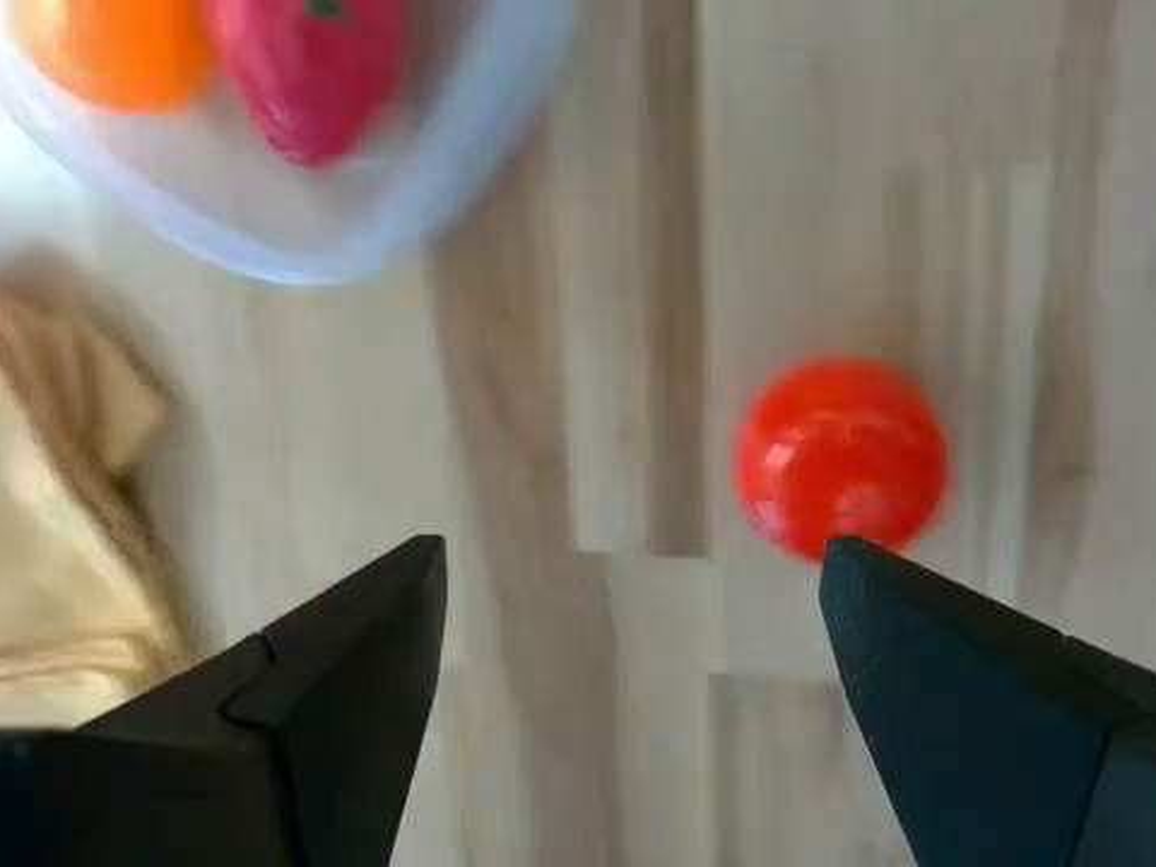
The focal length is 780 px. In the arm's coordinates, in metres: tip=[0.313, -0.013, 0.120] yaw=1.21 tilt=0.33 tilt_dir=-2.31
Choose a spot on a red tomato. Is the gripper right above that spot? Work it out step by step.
Red tomato: at (839, 458)
Going straight down, the gripper lands at: (741, 422)
Offset right in the image: about 0.026 m
Offset up in the image: about -0.004 m
Image right, in the arm's axes = (cos(yaw), sin(yaw)) = (cos(1.21), sin(1.21)) = (0.353, 0.936)
Image up, in the arm's axes = (-sin(yaw), cos(yaw)) = (-0.936, 0.353)
Move = offset right * image right + offset up * image up = 0.026 * (0.353, 0.936) + (-0.004) * (-0.936, 0.353) = (0.013, 0.023) m
Goal = tip + move = (0.313, -0.013) + (0.013, 0.023) = (0.326, 0.010) m
Length of the move = sqrt(0.013^2 + 0.023^2) = 0.026 m
Lined up (within 0.02 m)? 0.026 >= 0.02, so no
